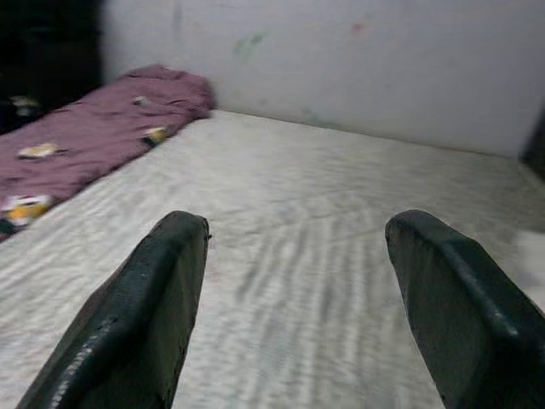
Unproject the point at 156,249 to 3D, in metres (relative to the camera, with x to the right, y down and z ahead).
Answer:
(-0.024, 0.010, 0.072)

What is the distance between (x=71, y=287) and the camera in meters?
0.59

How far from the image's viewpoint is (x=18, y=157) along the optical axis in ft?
3.09

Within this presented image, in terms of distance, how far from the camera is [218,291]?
610 millimetres

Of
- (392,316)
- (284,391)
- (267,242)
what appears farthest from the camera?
(267,242)

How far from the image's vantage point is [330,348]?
0.53m

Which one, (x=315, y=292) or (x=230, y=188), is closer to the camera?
(x=315, y=292)

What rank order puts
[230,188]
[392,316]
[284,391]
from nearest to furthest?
1. [284,391]
2. [392,316]
3. [230,188]

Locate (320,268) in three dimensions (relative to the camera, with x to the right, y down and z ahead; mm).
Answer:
(94, 132, 684)

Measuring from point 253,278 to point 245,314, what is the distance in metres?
0.09

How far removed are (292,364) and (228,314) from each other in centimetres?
13.1

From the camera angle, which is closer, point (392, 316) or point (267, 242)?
point (392, 316)

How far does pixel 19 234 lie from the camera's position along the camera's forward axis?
0.70 m

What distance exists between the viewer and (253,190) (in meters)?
0.93

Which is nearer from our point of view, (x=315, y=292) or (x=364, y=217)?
(x=315, y=292)

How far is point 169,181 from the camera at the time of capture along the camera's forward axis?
36.64 inches

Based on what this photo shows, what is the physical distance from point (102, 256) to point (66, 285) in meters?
0.08

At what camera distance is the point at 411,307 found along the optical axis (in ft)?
0.30

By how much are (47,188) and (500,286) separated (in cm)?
94.5

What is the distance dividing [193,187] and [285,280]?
0.40 meters

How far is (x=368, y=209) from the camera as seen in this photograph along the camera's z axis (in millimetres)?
895

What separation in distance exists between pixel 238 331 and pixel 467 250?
0.52m

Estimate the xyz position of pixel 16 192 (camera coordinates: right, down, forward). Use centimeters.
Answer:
(-58.5, -2.3, 79.2)
